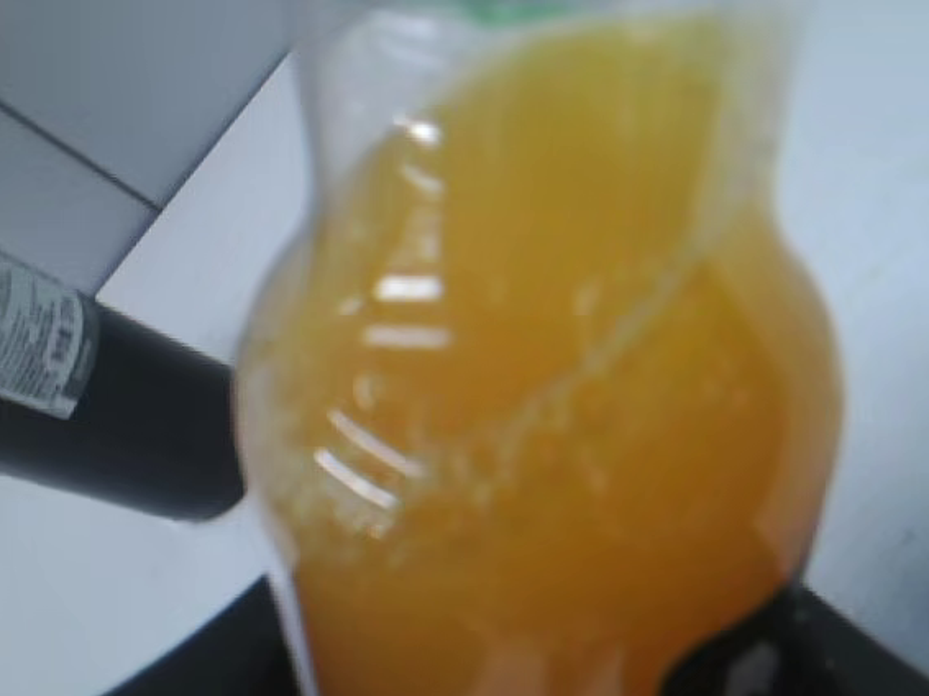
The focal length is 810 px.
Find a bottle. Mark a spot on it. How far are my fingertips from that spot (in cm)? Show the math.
Where the fingertips would meet: pixel (529, 604), depth ≈ 12.0 cm
Bottle: pixel (107, 411), depth ≈ 24.5 cm
Forward = object depth - fingertip depth = 24.5 - 12.0 = 12.5 cm
Right of the fingertips ≈ -12.4 cm
Down from the fingertips ≈ -2.2 cm
Distance = √(forward² + right² + down²) = √(12.5² + (-12.4)² + (-2.2)²) = 17.7 cm
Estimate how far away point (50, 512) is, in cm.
34.7
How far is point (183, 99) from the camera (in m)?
0.395
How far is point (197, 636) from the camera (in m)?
0.086
